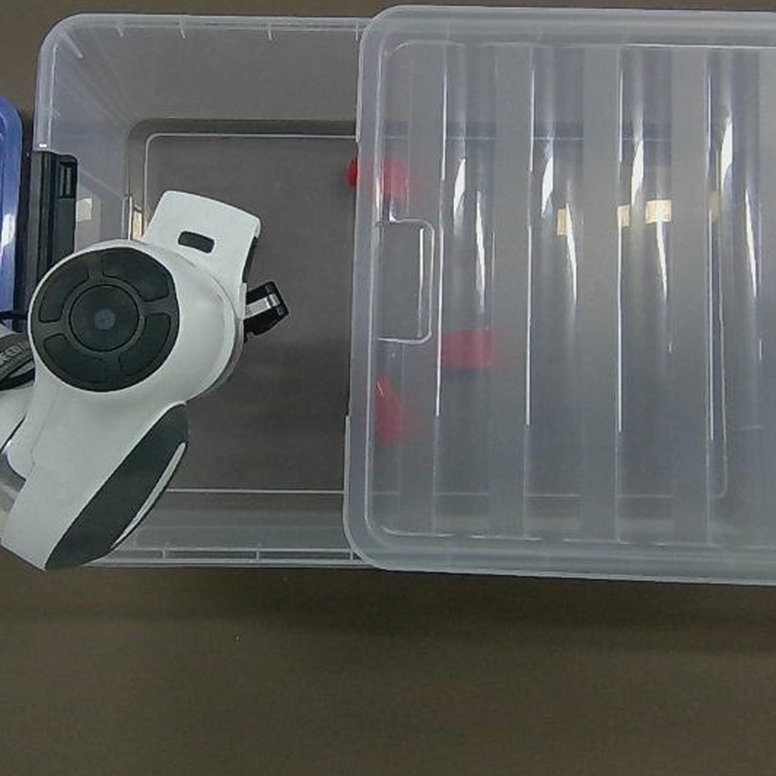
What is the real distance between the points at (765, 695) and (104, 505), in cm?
60.6
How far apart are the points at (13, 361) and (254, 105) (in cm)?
42.8
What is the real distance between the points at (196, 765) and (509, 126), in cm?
56.5
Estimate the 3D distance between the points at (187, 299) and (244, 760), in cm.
49.9
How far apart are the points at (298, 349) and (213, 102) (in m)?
0.231
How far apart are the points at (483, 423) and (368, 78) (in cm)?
25.1
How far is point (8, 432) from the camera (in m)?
0.496
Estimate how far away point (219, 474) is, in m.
0.842
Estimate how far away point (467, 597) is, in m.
0.833
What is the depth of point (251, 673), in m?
0.821
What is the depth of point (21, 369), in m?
0.514
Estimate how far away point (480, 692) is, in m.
0.818
